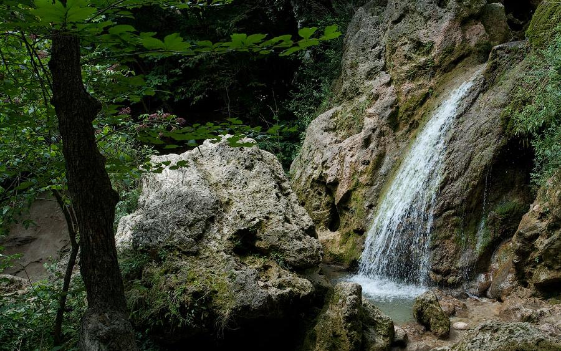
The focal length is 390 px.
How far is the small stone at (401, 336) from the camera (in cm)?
399.2
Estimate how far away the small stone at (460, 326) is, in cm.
434.0
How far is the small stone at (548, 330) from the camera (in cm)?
365.4
